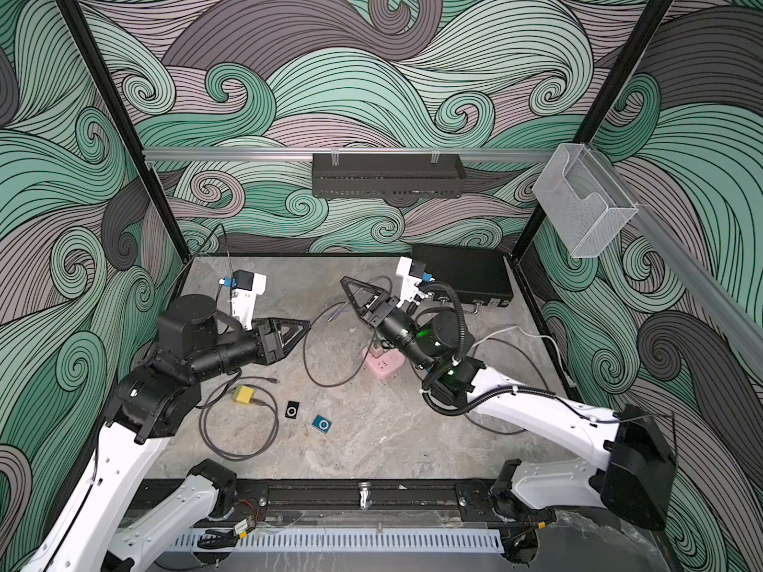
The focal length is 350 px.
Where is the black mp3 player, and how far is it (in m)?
(292, 410), 0.873 m
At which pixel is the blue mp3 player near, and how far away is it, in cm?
(321, 423), 85.2 cm
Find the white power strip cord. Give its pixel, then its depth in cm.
(504, 329), 96.8 cm
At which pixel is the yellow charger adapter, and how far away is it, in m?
(241, 392), 0.894 m
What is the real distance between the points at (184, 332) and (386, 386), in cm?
63.4
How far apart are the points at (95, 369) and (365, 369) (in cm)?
66.3
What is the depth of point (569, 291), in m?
1.013
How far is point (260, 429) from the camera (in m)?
0.854
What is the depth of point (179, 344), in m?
0.419
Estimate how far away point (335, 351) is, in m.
0.995
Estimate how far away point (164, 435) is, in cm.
41.9
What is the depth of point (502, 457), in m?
0.815
